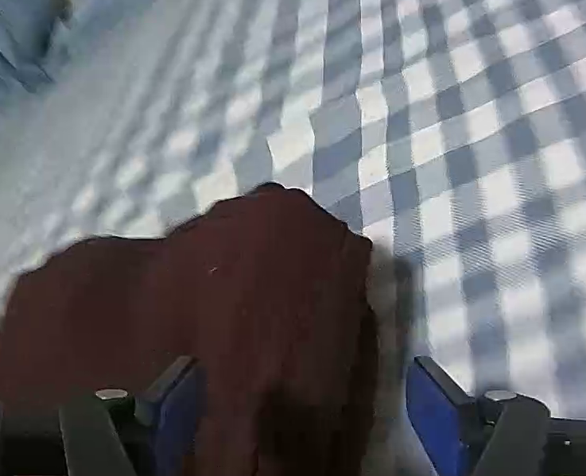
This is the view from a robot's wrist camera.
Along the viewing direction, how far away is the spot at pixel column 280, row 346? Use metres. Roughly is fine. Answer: 0.20 metres
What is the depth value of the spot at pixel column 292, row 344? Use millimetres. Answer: 199 millimetres
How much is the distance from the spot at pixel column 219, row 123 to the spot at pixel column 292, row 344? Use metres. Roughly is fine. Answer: 0.31 metres
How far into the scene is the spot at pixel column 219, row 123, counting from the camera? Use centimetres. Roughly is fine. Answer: 47 centimetres
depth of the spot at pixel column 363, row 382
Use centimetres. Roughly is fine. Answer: 24 centimetres
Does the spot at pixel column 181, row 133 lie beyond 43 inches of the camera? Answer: No
